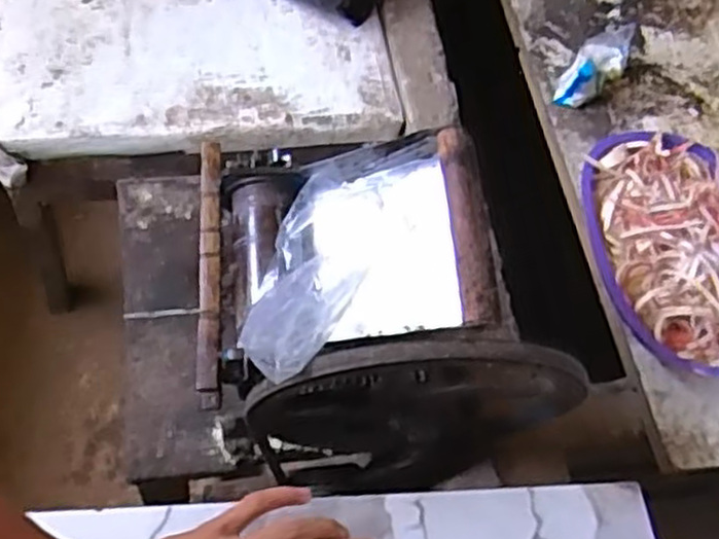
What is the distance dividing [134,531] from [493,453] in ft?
1.435

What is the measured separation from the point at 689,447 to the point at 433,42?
625 mm

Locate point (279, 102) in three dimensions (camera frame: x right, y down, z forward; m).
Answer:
(-0.109, -0.226, 1.039)

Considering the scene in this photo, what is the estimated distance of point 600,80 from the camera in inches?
42.75

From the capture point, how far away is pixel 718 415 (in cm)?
91.7

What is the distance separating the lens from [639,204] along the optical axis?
37.30 inches

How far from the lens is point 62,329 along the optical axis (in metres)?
1.407

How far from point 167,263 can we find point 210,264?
25.1 cm

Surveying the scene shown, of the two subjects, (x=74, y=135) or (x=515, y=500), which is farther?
(x=74, y=135)

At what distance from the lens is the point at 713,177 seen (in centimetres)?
98.6

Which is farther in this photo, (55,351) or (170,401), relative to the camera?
(55,351)

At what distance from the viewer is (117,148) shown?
0.984 meters

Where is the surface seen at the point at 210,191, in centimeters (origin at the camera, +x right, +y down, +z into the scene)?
(-13.2, -6.9, 67.8)

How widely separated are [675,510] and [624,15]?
0.704 m

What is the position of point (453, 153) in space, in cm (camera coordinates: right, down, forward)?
(7.2, -9.2, 62.3)

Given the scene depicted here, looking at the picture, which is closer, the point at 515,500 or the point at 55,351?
the point at 515,500

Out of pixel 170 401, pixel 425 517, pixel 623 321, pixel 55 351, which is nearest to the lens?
pixel 425 517

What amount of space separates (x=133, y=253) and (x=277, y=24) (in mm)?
430

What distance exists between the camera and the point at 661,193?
950mm

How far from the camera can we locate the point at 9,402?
1426mm

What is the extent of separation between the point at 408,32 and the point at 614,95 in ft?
0.981

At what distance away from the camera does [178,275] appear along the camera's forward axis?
2.898 ft

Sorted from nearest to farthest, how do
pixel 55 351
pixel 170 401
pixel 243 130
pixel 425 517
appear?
1. pixel 425 517
2. pixel 170 401
3. pixel 243 130
4. pixel 55 351
